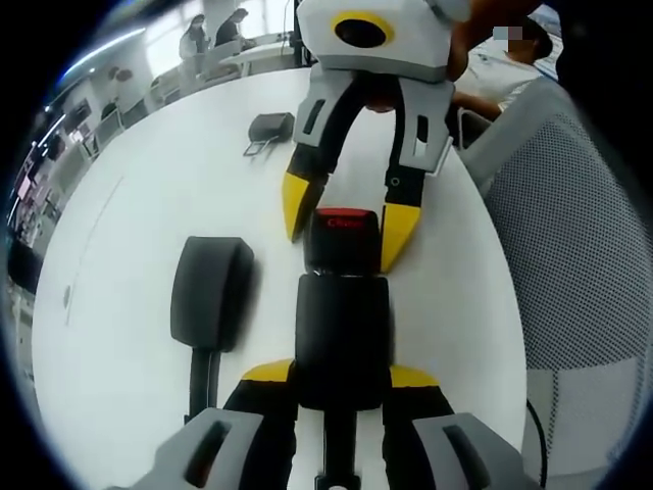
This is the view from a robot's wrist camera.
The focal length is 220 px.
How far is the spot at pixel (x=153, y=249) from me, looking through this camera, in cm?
About 16.0 cm.
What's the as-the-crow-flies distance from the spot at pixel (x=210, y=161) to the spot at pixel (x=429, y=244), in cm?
About 26.1 cm.
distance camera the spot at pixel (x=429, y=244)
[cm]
About 16.3 cm.
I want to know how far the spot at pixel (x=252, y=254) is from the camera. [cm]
About 14.5 cm.
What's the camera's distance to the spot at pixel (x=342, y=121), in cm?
About 13.0 cm.
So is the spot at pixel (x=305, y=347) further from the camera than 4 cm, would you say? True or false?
True.
